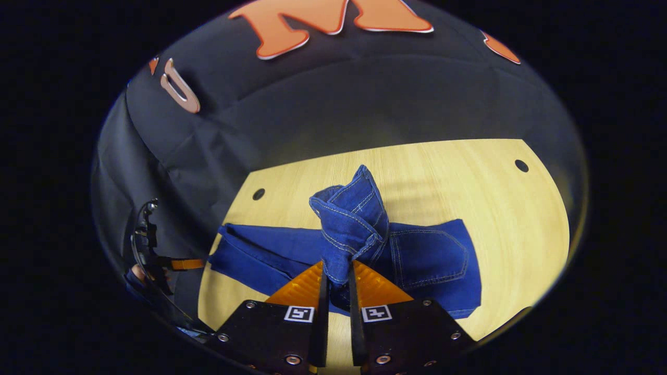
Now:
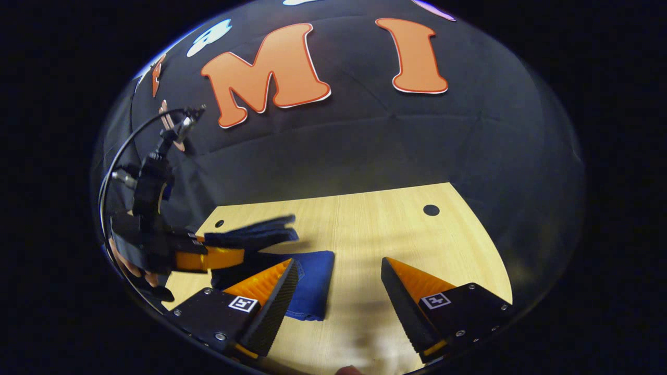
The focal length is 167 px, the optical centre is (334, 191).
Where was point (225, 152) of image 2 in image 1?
[265, 92]
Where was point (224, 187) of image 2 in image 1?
[258, 145]
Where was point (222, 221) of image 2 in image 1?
[262, 190]
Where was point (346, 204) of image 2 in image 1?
[437, 157]
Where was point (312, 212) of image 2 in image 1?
[398, 166]
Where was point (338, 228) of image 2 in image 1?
[440, 187]
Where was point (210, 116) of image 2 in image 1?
[240, 48]
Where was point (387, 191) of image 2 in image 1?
[472, 144]
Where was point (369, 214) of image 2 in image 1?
[466, 169]
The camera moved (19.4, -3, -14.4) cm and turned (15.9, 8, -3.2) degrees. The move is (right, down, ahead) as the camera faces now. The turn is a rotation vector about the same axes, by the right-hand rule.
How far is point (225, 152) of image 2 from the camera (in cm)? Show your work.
Same point in image 1: (265, 92)
Lens distortion: too large to triangulate
Depth ≈ 50.1 cm
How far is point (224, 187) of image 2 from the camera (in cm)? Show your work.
Same point in image 1: (258, 145)
Lens distortion: too large to triangulate
Depth ≈ 63.4 cm
